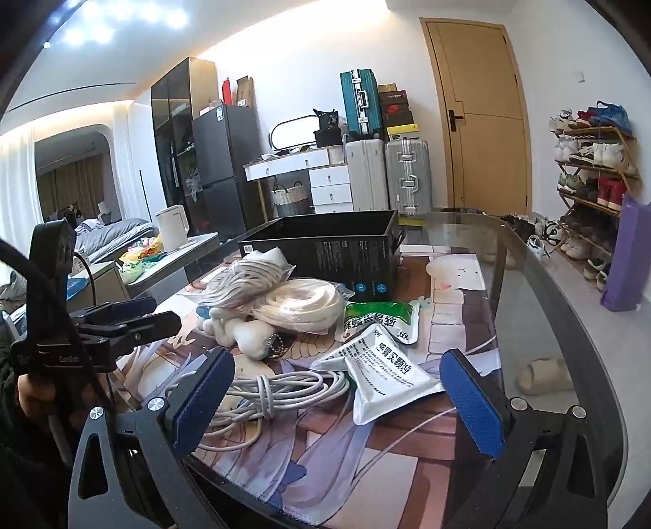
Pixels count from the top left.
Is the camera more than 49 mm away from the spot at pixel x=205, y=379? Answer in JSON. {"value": true}
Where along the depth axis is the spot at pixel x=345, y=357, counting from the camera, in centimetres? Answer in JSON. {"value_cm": 16.9}
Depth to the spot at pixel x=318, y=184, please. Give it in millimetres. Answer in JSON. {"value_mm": 2032}
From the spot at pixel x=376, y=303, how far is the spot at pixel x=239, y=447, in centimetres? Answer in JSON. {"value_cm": 18.2}
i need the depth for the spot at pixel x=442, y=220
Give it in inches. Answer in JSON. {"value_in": 22.2}
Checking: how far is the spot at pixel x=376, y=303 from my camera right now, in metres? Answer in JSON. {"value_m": 0.250}
